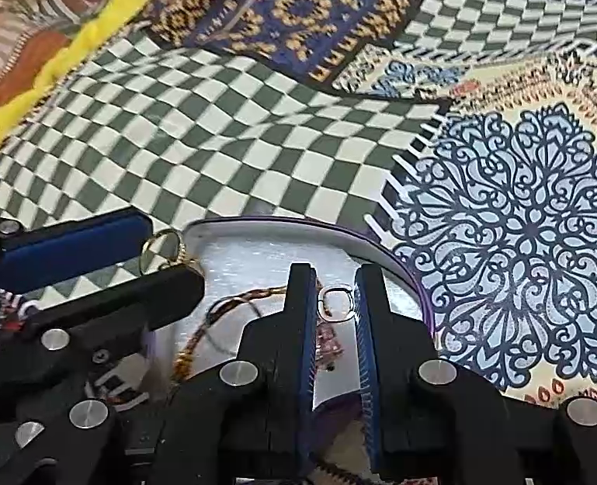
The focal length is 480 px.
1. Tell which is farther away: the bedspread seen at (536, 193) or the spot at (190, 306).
The bedspread seen at (536, 193).
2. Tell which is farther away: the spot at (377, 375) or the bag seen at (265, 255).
The bag seen at (265, 255).
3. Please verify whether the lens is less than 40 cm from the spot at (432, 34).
Yes.
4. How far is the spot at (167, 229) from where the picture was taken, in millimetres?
223 mm or so.
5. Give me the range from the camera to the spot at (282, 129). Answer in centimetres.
Depth: 23.7 cm.
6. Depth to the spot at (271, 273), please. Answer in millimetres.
176 mm from the camera.
